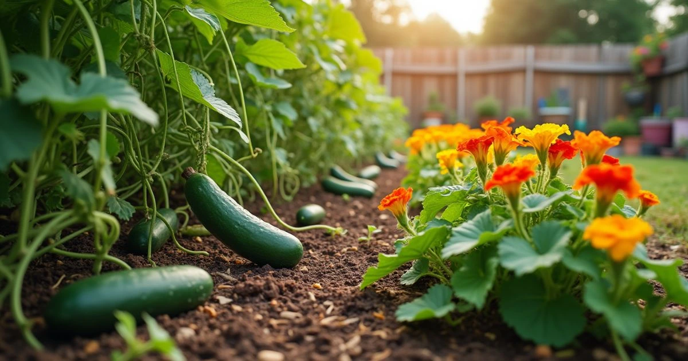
<question>narrower than 3.2 inches, the cucumber at x=126, y=297?</question>
<answer>Yes.</answer>
<question>The yellow flower at x=617, y=234 is bigger or the cucumber at x=126, y=297 is bigger?</question>
<answer>cucumber</answer>
